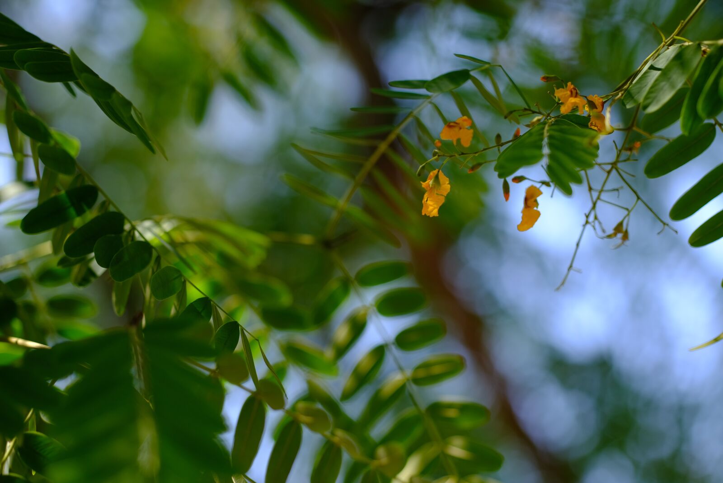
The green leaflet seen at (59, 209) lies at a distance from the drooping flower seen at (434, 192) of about 13 cm.
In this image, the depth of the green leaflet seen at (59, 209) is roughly 25 cm.
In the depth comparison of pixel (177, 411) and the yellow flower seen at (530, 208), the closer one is pixel (177, 411).
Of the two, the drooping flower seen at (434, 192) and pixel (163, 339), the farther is the drooping flower seen at (434, 192).
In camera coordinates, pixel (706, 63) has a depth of 19 cm.
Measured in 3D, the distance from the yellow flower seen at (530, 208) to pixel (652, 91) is 5 cm.
